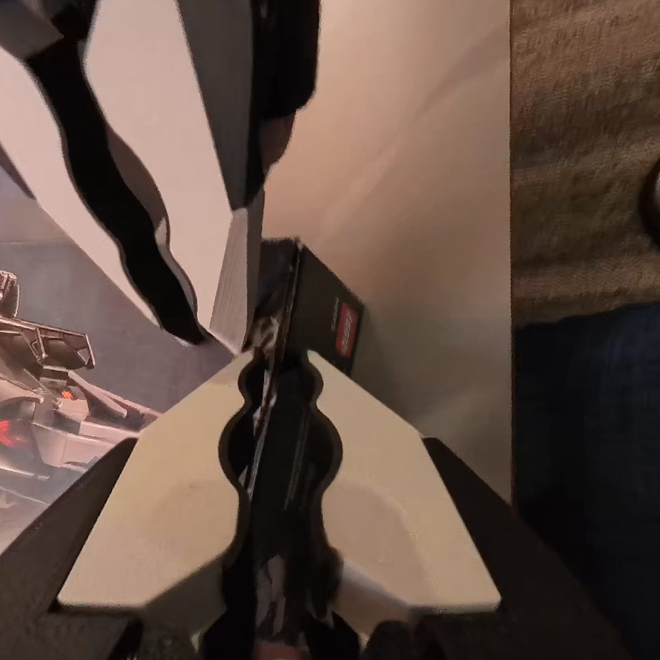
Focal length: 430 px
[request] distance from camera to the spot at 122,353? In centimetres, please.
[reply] 17.8 cm.
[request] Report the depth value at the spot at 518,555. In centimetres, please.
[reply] 6.8 cm.
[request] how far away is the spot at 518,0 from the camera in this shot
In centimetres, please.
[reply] 101.7 cm.
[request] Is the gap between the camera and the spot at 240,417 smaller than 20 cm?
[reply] Yes.
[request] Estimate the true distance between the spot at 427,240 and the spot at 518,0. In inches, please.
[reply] 41.3 in.
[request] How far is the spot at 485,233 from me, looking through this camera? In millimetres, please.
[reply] 200 mm.
